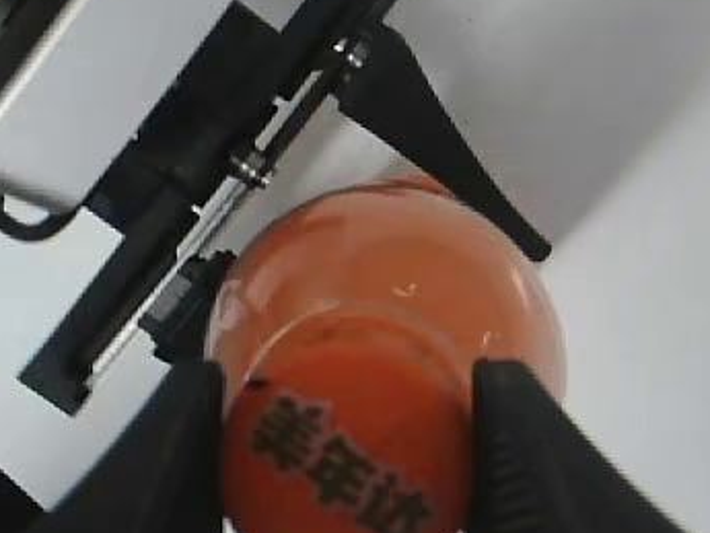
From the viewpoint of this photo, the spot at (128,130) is 17.7 centimeters away.
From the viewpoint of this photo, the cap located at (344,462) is 10.9 centimeters away.
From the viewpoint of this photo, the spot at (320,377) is 10.9 centimeters away.
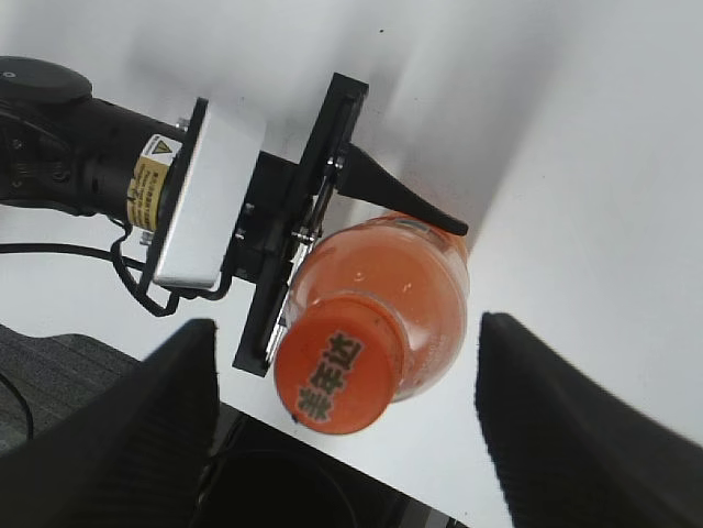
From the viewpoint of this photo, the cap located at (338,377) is 12.1 centimeters away.
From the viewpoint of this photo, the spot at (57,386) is 130.7 centimeters away.
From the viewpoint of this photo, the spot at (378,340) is 12.0 centimeters away.
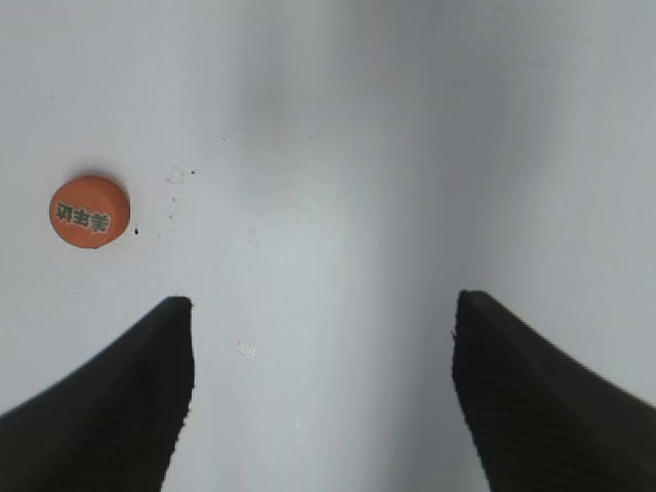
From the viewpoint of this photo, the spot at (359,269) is 20.9 centimeters away.
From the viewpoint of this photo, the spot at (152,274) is 21.5 centimeters away.
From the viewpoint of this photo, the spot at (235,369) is 22.5 centimeters away.
